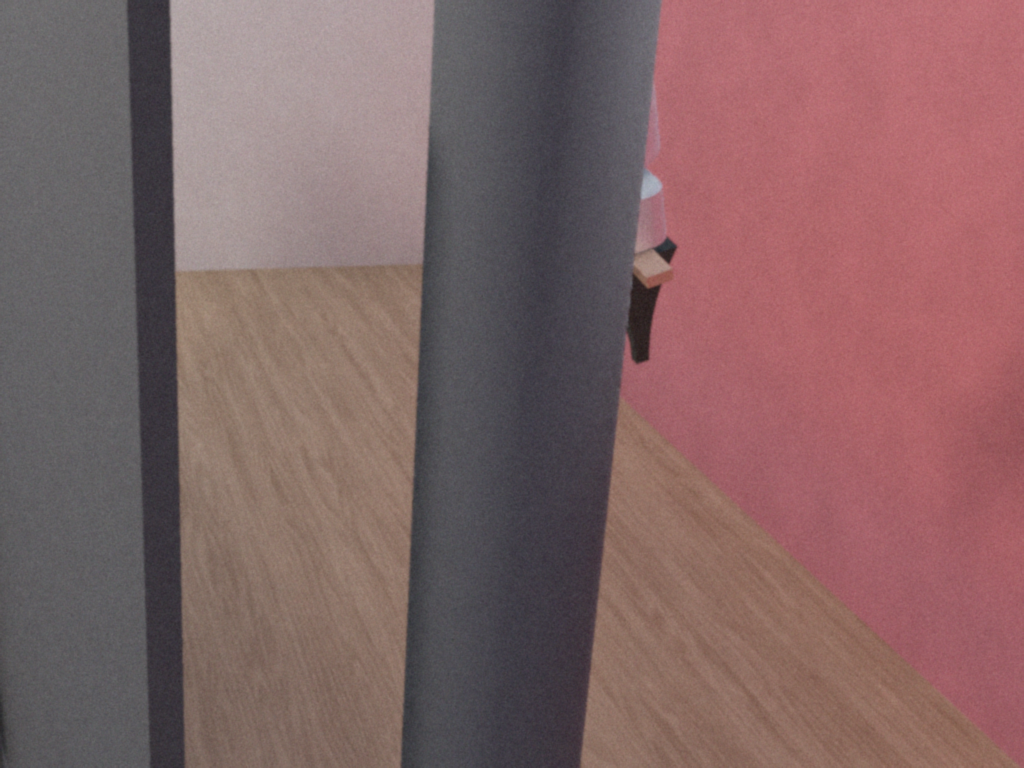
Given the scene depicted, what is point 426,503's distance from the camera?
29.1cm

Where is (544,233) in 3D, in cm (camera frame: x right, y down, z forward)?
(0.6, -2.9, 25.8)

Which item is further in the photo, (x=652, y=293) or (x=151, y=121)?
(x=652, y=293)

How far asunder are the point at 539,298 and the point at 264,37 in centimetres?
129.7

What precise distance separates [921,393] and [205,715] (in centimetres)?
57.3

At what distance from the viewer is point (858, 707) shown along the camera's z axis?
2.697ft

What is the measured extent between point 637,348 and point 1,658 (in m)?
0.299

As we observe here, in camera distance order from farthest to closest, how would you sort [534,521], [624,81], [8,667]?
[8,667]
[534,521]
[624,81]

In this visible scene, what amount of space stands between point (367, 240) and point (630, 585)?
2.533ft

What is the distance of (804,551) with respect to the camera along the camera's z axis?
1.189m

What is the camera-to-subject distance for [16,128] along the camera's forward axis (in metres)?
0.375

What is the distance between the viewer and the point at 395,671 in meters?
0.823

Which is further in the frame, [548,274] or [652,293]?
[652,293]

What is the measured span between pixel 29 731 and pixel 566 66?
37.1cm

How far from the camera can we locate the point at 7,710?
56.4 cm

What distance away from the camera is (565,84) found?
247 millimetres

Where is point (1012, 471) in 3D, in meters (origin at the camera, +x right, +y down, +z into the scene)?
(0.343, 0.060, 0.930)

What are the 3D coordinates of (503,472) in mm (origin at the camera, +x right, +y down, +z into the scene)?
(-2, 18, 277)

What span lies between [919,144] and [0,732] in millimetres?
747

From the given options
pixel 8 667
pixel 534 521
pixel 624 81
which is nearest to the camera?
pixel 624 81

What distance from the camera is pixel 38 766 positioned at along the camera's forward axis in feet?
1.616

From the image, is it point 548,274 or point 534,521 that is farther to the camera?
point 534,521

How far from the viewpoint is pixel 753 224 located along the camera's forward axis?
1239mm
